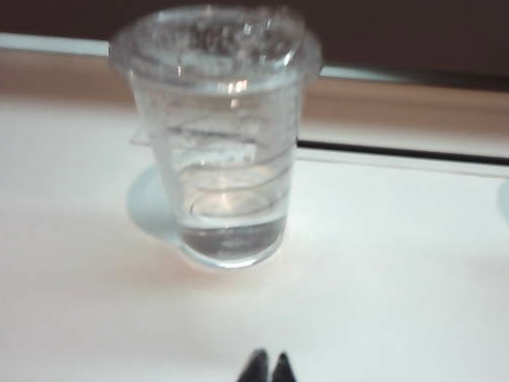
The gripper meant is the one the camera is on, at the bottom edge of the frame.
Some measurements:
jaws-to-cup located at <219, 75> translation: 32 mm to the left; 28 mm up; 124 mm forward
